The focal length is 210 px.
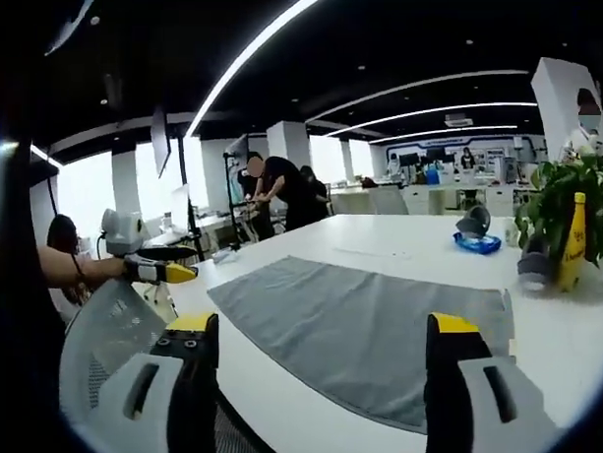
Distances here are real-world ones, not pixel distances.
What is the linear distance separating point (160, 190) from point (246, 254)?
13.717ft

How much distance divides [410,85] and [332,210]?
2979mm

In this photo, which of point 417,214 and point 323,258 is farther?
point 417,214

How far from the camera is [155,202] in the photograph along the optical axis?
12.196 feet

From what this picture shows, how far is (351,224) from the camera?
1.136 metres

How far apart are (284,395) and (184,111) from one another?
4.672 m

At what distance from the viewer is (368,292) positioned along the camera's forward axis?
427 mm

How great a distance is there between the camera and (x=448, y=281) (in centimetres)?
38.3

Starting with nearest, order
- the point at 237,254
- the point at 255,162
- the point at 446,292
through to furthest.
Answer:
the point at 446,292
the point at 237,254
the point at 255,162

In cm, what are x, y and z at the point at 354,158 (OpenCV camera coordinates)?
(145.6, -190.1, 541.7)

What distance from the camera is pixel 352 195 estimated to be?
11.027 feet

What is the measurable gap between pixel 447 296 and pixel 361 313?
18.3 centimetres

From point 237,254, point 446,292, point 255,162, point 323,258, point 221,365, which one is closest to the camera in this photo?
point 221,365

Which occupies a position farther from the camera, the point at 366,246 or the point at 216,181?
the point at 216,181

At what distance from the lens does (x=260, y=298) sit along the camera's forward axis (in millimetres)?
488

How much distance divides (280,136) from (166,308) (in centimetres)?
433.5

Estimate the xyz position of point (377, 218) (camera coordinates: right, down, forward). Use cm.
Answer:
(44.8, -4.9, 117.6)

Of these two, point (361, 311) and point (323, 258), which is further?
point (323, 258)

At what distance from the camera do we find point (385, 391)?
0.594 ft

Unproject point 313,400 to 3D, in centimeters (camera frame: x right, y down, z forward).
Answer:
(1.0, 22.1, 19.5)

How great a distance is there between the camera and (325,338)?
31.3 centimetres

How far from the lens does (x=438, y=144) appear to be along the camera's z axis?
486.1cm

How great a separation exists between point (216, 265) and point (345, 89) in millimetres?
4028
